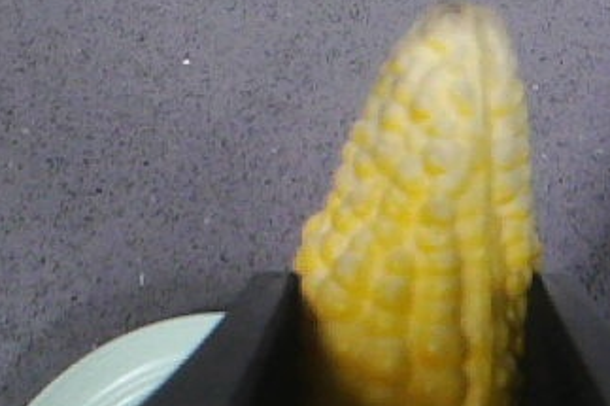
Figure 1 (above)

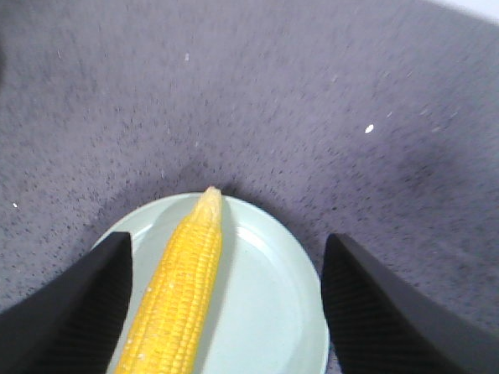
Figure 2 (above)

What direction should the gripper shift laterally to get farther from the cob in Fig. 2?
right
